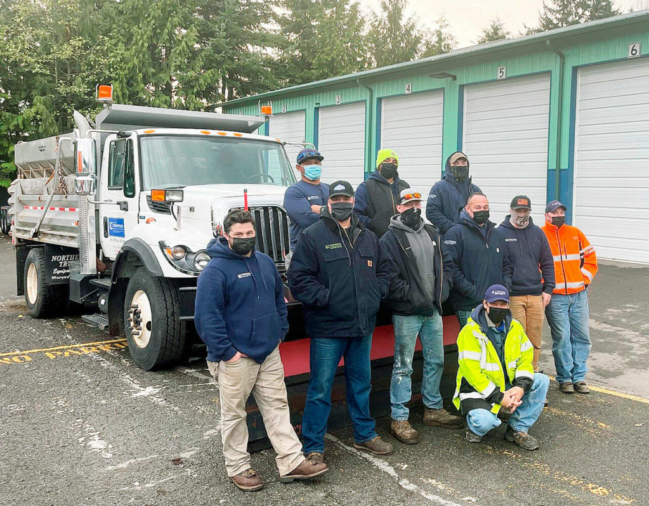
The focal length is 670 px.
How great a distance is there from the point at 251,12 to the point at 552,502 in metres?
33.8

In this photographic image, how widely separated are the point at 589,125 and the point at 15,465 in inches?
522

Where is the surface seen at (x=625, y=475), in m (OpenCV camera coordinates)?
(2.02, 1.50, 4.47)

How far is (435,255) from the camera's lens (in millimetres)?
5372

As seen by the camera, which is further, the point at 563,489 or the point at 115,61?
the point at 115,61

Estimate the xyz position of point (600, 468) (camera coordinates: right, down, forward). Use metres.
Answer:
(1.91, 1.49, 4.61)

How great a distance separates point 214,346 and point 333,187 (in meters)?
1.46

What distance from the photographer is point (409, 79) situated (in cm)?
1882

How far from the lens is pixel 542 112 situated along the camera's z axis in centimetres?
1540

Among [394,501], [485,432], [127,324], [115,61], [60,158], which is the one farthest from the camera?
[115,61]

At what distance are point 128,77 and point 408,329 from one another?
24.9m

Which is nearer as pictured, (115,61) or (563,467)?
(563,467)

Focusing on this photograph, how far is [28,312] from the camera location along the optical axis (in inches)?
410

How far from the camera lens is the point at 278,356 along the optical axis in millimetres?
4519

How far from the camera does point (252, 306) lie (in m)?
4.32

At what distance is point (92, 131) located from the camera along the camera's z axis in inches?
322

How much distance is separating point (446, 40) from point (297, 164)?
4794cm

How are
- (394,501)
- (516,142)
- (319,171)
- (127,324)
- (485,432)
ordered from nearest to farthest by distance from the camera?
(394,501) < (485,432) < (319,171) < (127,324) < (516,142)

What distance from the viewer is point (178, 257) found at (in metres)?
6.53

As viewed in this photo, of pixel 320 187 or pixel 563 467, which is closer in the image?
pixel 563 467

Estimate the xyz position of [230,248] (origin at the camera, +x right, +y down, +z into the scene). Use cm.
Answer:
(-61, -3, 436)

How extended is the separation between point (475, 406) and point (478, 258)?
1.34 metres

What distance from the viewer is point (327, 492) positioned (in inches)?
167
